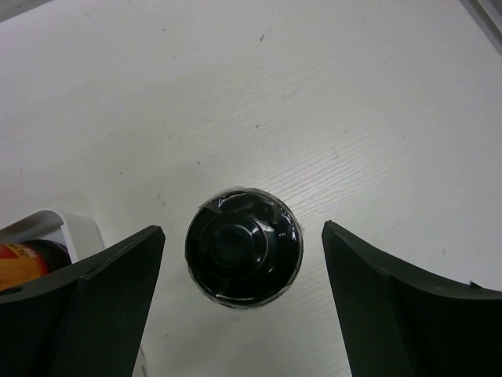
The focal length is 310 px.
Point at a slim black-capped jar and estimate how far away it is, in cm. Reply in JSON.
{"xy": [245, 241], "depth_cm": 11.9}
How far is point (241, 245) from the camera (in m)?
0.119
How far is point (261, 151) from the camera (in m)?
0.271
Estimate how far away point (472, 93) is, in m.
0.276
